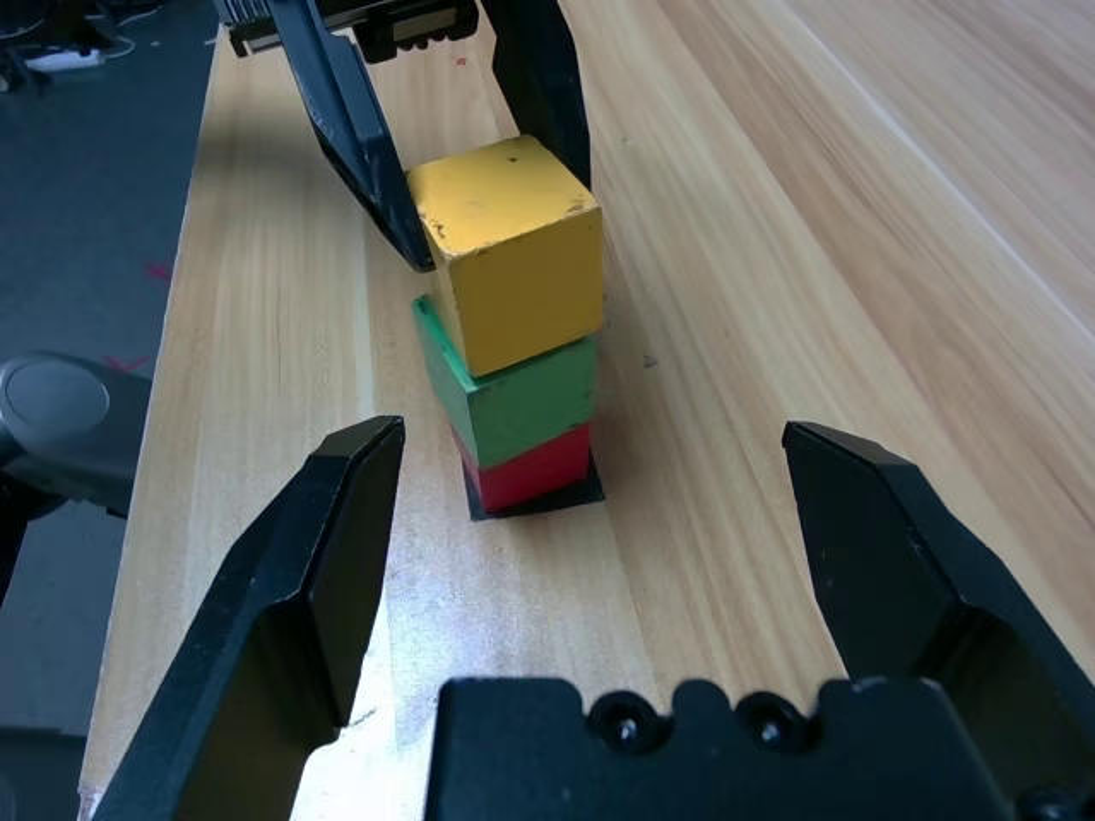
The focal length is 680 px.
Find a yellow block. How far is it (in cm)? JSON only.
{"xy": [510, 221], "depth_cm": 15.9}
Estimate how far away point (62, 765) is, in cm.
30.6
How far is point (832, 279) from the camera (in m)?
0.30
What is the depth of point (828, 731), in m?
0.06
